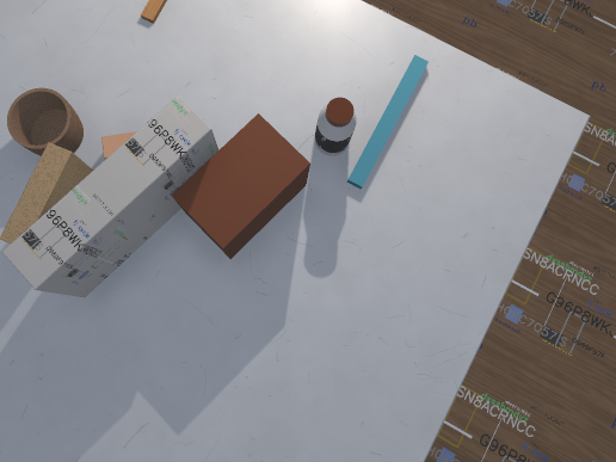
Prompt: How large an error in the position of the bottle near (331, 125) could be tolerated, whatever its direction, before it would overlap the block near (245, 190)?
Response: 4 centimetres

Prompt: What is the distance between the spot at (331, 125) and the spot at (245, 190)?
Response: 12 centimetres

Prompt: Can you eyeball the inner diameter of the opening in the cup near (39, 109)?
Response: 7 centimetres

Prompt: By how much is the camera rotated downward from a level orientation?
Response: 81°

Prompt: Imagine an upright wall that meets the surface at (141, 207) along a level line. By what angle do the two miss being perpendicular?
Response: 90°

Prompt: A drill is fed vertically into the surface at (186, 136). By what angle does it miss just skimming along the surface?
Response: 90°

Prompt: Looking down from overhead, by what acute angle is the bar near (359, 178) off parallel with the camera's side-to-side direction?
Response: 62°

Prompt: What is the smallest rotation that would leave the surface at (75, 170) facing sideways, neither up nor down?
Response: 0°

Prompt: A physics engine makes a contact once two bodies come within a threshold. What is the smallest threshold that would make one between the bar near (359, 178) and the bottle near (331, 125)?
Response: 2 centimetres

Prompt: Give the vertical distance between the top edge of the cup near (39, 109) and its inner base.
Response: 6 centimetres

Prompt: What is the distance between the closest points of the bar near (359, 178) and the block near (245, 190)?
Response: 5 centimetres

